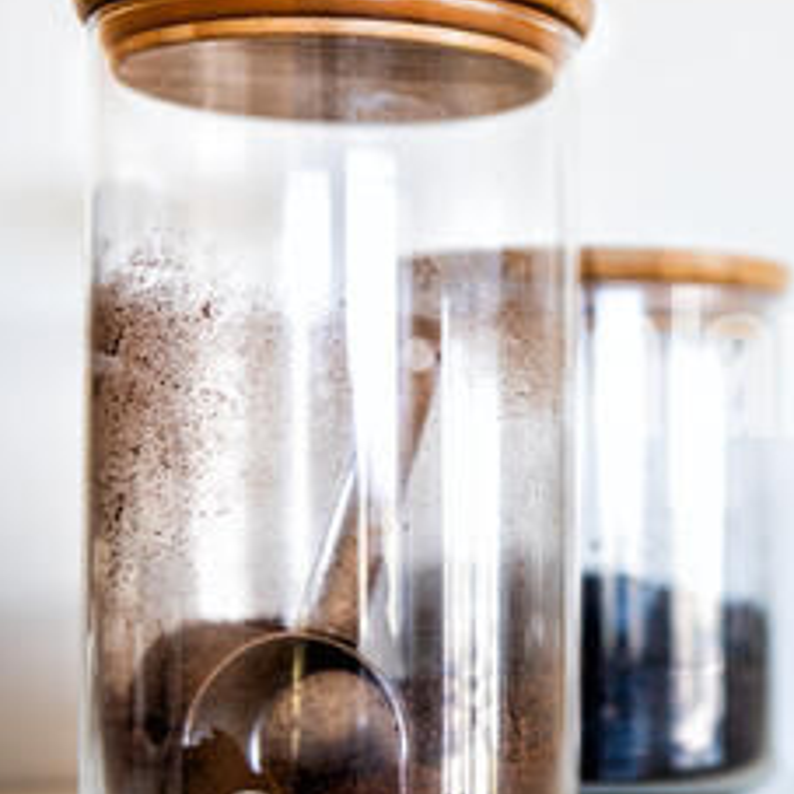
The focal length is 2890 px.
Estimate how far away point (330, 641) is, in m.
0.59
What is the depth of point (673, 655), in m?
0.71
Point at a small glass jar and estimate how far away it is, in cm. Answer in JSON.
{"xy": [330, 410], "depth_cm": 59.3}
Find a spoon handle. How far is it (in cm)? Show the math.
Location: (365, 515)
Endpoints: (323, 631), (438, 323)
Size in the image = √((438 - 323)² + (631 - 323)²) = 329 px
Physical size ≈ 6.7 cm
Depth = focal length · physical size / size in the image = 2890 · 6.7 / 329 = 58.9 cm
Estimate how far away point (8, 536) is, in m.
0.79
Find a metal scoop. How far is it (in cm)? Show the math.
Location: (320, 645)
Endpoints: (264, 771), (438, 330)
Size in the image = √((438 - 264)² + (771 - 330)²) = 474 px
Physical size ≈ 9.6 cm
Depth = focal length · physical size / size in the image = 2890 · 9.6 / 474 = 58.5 cm
